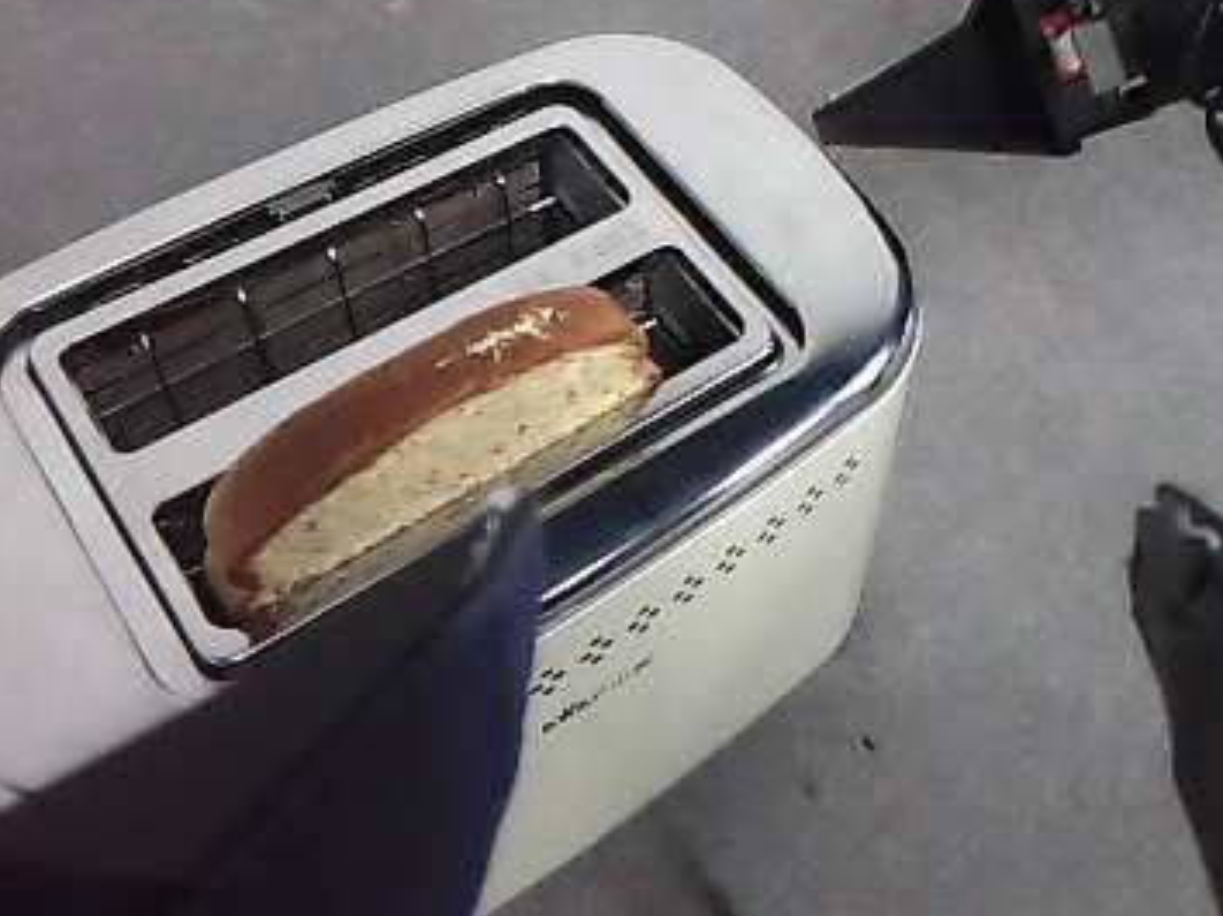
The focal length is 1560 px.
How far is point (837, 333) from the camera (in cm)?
40.4
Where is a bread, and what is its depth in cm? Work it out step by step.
Position in the image: (378, 468)
Edge pixels: (206, 572), (630, 318)
Span in the image = sqrt((630 - 206)**2 + (572 - 318)**2) = 494 px
Actual span ~ 9.7 cm
Distance from the camera = focal length * actual span / span in the image = 1560 * 9.7 / 494 = 30.6 cm
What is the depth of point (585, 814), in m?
0.45
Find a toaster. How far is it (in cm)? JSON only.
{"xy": [25, 458], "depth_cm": 35.6}
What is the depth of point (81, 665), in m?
0.33
